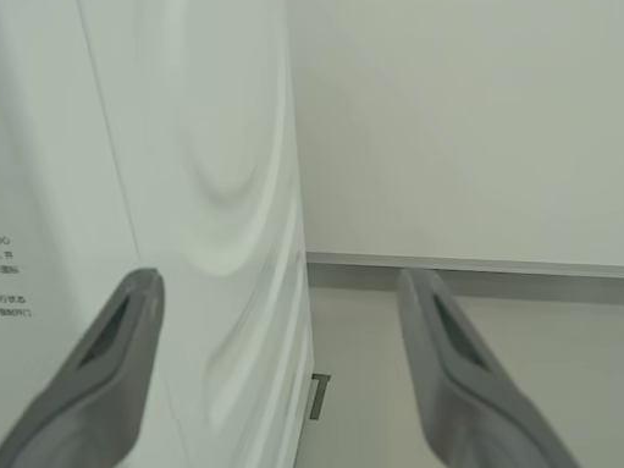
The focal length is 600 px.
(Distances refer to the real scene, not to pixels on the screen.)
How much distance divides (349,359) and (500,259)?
0.264m

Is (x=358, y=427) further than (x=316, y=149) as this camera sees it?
No

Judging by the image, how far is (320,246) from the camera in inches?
36.64

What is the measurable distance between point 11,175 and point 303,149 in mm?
675

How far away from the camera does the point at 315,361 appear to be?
865mm

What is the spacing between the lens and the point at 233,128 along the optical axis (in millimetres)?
435

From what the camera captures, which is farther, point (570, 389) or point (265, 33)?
point (570, 389)

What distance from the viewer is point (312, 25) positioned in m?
0.790

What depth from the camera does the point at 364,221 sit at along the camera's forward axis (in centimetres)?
90.0

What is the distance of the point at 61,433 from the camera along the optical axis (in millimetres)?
71

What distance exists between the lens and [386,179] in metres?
0.866

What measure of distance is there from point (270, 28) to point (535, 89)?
0.398m

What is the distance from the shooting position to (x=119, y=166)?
0.255 m

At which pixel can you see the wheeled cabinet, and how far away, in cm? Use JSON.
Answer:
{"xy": [574, 37], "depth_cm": 75.6}

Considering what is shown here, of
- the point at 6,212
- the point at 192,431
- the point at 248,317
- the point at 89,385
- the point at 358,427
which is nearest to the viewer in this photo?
the point at 89,385

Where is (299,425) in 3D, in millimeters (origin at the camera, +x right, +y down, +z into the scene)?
(-15, 235, 719)

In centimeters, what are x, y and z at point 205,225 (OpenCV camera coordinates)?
(-6.8, -0.6, 37.3)

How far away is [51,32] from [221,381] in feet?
0.862
